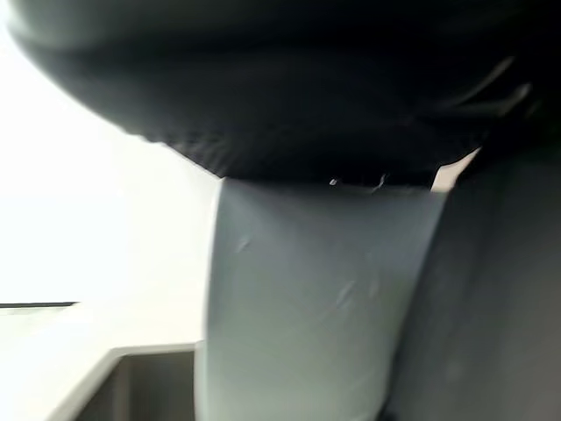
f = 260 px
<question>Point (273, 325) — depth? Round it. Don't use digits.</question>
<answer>Four inches</answer>
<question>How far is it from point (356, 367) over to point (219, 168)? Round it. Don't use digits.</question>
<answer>Three inches</answer>
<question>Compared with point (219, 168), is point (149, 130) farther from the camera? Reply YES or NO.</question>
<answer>NO</answer>
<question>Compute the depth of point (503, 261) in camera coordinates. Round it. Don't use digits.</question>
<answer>Three inches</answer>
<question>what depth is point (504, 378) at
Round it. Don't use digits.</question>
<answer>Three inches</answer>
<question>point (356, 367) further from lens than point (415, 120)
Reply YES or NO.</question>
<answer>YES</answer>
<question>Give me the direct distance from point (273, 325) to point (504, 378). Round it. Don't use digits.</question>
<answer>Three inches</answer>
